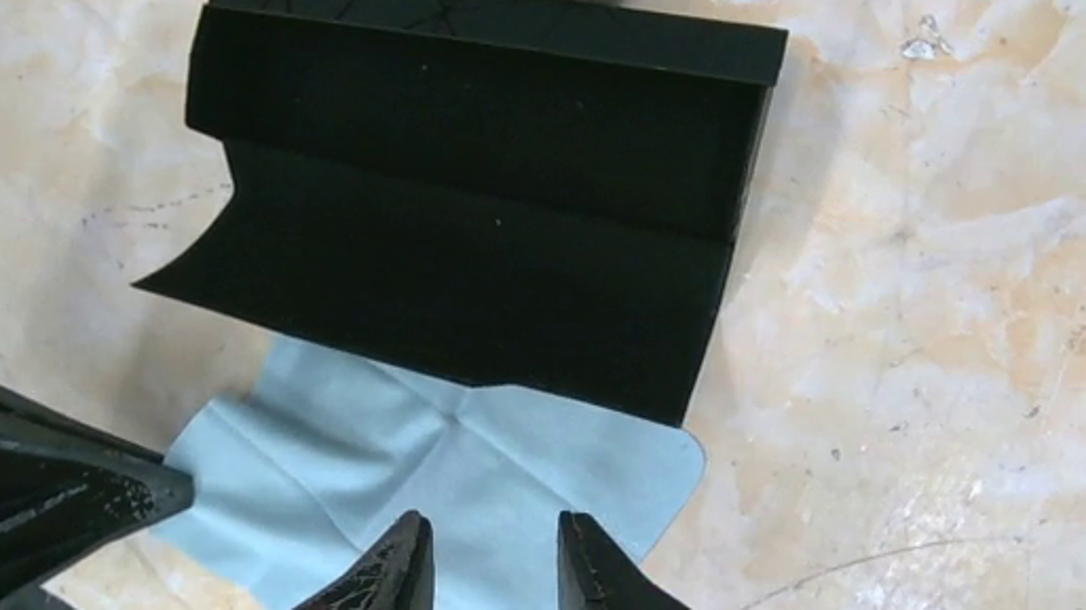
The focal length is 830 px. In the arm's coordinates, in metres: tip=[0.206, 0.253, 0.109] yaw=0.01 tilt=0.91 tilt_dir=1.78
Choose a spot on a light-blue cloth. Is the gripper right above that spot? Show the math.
Light-blue cloth: at (343, 444)
Spot straight below the gripper: (584, 487)
Error right in the picture ≈ -0.077 m
Error up in the picture ≈ 0.012 m
Picture right, in the arm's axes = (cos(yaw), sin(yaw)) = (cos(0.01), sin(0.01)) = (1.000, 0.010)
Picture up, in the arm's axes = (-sin(yaw), cos(yaw)) = (-0.010, 1.000)
Move = error right × picture right + error up × picture up = -0.077 × (1.000, 0.010) + 0.012 × (-0.010, 1.000) = (-0.077, 0.011) m
Goal = tip + move = (0.206, 0.253) + (-0.077, 0.011) = (0.129, 0.264) m
Distance to move = √((-0.077)² + 0.011²) = 0.078 m
Lined up (within 0.02 m)? 0.078 ≥ 0.02, so no
